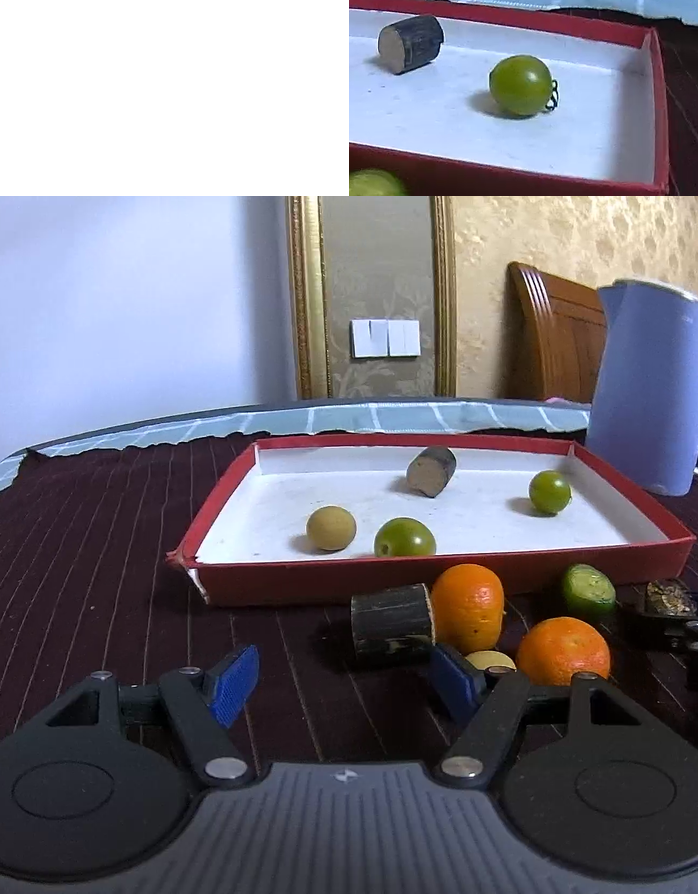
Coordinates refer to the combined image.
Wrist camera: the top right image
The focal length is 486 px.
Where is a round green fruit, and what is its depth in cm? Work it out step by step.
Pixel: (520, 84)
Opposite edges: (512, 55), (532, 116)
Apparent size = √((532 - 512)² + (116 - 55)²) = 64 px
Real size ≈ 3.5 cm
Depth = focal length · real size / apparent size = 486 · 3.5 / 64 = 26.6 cm
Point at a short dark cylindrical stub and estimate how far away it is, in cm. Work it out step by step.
Pixel: (411, 44)
Opposite edges: (379, 55), (443, 32)
Apparent size = √((443 - 379)² + (55 - 32)²) = 68 px
Real size ≈ 4.6 cm
Depth = focal length · real size / apparent size = 486 · 4.6 / 68 = 32.9 cm
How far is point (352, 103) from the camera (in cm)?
28.2
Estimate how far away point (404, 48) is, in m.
0.30
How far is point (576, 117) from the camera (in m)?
0.27
